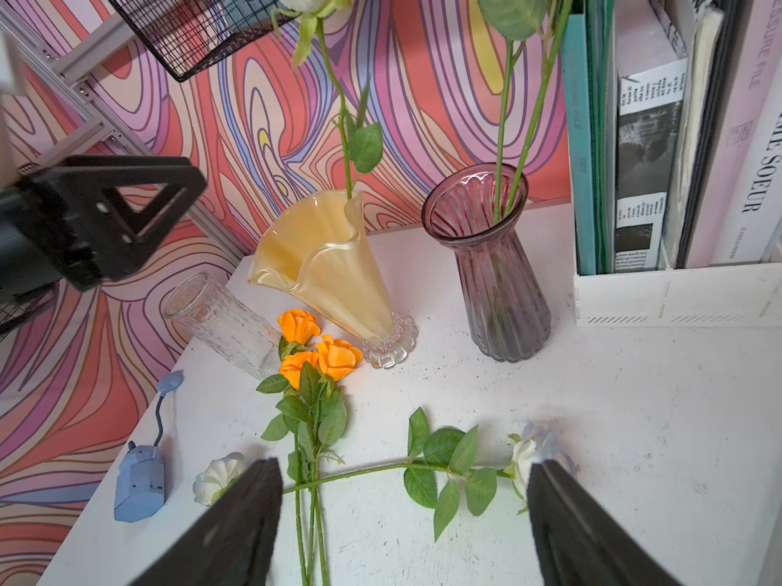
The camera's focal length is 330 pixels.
Which way and how far, horizontally and vertically, to line the fingers up with the blue book? Move 10.6 centimeters right and 11.8 centimeters up.
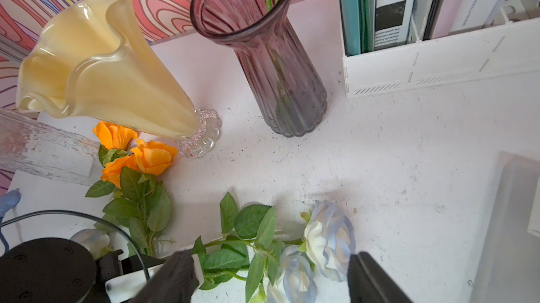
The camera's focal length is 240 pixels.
Which way and how far, horizontally and vertically, to line the fingers up with the creamy yellow vase at (93, 70)? Move 17.0 centimeters left and 3.8 centimeters up.
